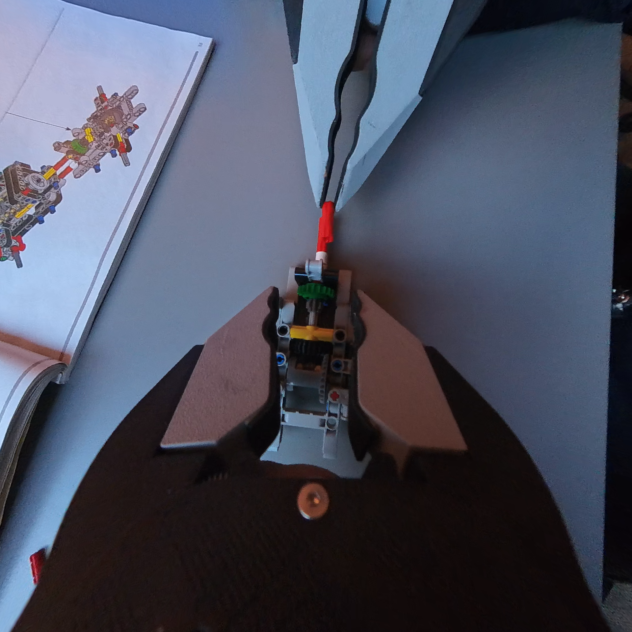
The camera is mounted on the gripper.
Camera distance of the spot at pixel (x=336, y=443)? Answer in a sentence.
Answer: Seen from the camera, the spot at pixel (x=336, y=443) lies at a depth of 14.8 cm.
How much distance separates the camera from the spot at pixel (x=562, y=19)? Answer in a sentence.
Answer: Looking through the camera, the spot at pixel (x=562, y=19) is about 20.6 cm away.
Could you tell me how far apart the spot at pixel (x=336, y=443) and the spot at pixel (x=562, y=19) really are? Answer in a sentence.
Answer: distance from the spot at pixel (x=336, y=443) to the spot at pixel (x=562, y=19) is roughly 35.6 cm
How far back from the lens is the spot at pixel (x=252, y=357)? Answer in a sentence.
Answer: Measured from the camera, the spot at pixel (x=252, y=357) is 8.8 cm away.
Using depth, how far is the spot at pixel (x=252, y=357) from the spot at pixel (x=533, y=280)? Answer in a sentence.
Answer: The 3D distance between the spot at pixel (x=252, y=357) and the spot at pixel (x=533, y=280) comes to 19.1 cm.
